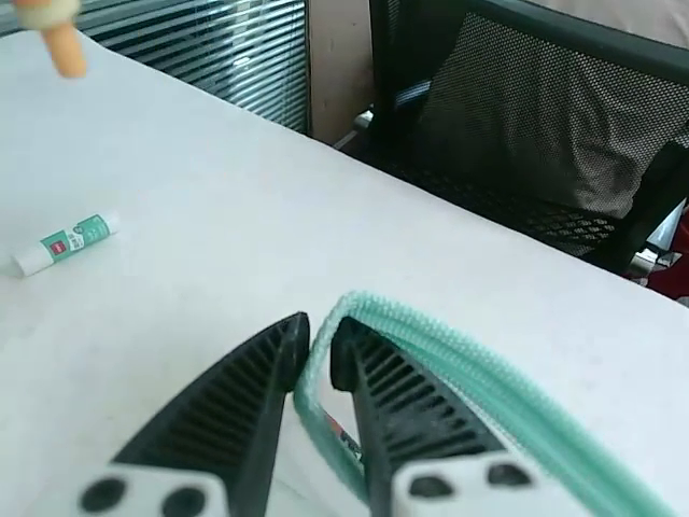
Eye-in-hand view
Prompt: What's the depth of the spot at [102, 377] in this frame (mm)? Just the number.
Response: 302

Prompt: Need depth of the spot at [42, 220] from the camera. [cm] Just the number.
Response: 37

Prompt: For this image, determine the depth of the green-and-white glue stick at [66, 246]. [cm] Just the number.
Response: 36

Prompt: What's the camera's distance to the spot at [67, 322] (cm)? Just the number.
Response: 32

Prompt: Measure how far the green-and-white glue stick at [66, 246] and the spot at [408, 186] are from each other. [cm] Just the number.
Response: 29

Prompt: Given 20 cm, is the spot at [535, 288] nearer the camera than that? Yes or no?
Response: No

